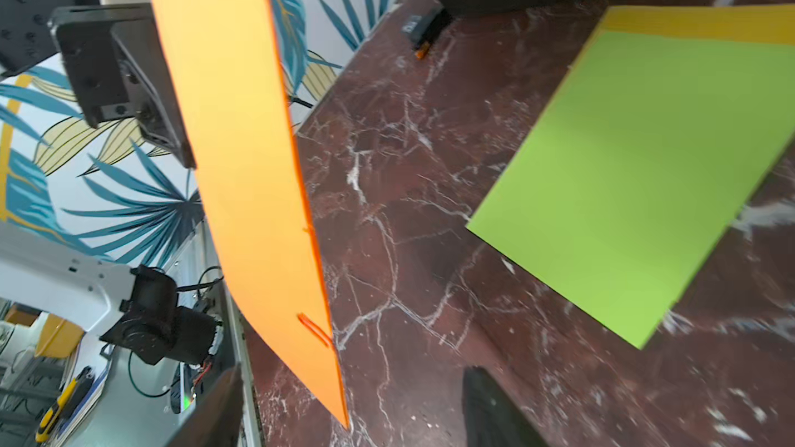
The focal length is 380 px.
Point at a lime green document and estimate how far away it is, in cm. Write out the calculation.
Pixel: (652, 179)
Opposite edges: (551, 287), (726, 41)
Size in pixels = √((726 − 551)² + (287 − 41)²) = 302 px
Actual size ≈ 20.9 cm
Depth = focal length × actual size ÷ size in pixels = 380 × 20.9 ÷ 302 = 26.3 cm
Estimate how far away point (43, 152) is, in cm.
63.7
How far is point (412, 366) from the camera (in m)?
0.323
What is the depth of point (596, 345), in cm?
24.3
